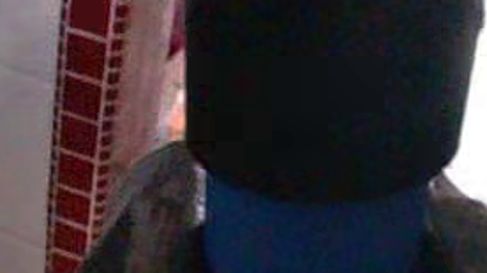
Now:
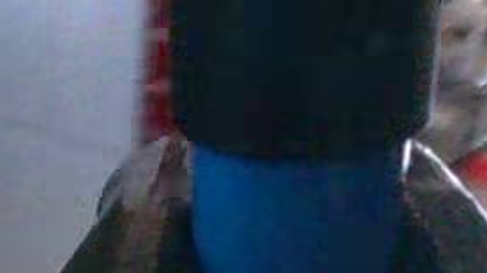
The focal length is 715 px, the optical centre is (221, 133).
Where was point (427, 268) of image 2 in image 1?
on the gripper
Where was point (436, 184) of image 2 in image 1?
on the gripper
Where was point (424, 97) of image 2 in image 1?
on the gripper
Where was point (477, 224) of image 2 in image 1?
on the gripper
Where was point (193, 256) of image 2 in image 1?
on the gripper
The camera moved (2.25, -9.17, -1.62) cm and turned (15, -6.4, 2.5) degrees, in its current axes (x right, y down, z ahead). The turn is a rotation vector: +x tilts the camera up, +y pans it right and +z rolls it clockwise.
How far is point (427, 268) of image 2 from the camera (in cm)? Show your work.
Match in image 1: it moves with the camera, so can't triangulate
Estimated depth ≈ 6.7 cm
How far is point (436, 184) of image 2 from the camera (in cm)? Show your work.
Match in image 1: it moves with the camera, so can't triangulate
Estimated depth ≈ 7.3 cm
